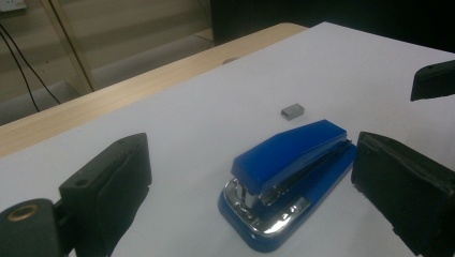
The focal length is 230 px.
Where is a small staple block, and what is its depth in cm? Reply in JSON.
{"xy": [294, 110], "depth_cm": 26.3}
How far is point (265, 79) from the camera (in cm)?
32.7
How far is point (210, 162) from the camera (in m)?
0.219
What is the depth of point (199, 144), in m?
0.236
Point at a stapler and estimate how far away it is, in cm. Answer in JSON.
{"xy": [288, 171], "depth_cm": 14.9}
